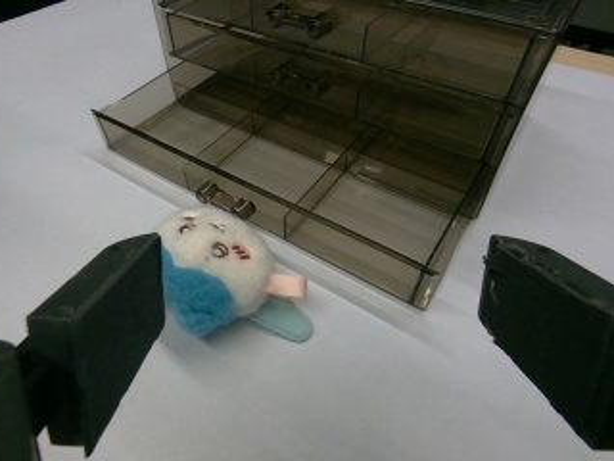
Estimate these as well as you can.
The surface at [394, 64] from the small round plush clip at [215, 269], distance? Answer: 13.1cm.
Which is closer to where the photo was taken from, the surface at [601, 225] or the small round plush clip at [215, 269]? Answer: The small round plush clip at [215, 269].
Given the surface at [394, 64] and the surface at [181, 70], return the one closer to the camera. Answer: The surface at [394, 64].
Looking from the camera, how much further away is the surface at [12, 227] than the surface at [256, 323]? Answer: 3.6cm.
